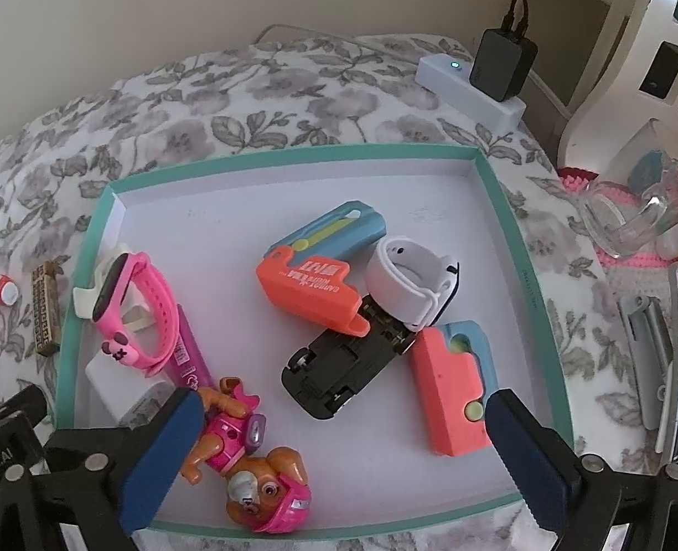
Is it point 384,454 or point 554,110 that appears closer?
point 384,454

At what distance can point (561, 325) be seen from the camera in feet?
0.65

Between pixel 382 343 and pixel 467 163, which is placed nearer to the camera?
pixel 382 343

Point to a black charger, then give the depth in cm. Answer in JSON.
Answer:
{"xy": [475, 83], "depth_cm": 27.3}

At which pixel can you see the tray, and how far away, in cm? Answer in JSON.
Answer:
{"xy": [292, 154], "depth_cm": 22.9}

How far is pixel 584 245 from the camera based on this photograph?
23.0 cm

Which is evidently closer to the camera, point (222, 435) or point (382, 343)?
point (222, 435)

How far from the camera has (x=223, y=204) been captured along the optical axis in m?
0.24

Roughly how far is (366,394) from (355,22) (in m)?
0.48

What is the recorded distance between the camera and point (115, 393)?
0.15 meters

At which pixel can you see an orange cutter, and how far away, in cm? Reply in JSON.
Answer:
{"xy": [313, 287], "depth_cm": 16.4}

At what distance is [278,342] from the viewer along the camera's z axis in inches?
7.58

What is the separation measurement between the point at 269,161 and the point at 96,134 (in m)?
0.26

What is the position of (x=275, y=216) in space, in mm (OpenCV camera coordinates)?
(-44, -42, 234)

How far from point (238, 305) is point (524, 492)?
180 millimetres

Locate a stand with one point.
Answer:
(647, 361)

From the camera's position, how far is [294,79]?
1.059ft

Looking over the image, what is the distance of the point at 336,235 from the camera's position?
7.74 inches

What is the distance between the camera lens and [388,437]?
0.550 feet

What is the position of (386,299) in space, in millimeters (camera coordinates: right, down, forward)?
(23, 12, 166)

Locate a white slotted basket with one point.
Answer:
(667,39)

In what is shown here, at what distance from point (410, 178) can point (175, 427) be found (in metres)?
0.23

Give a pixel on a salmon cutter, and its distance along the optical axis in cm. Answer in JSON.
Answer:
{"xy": [451, 387], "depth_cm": 16.0}
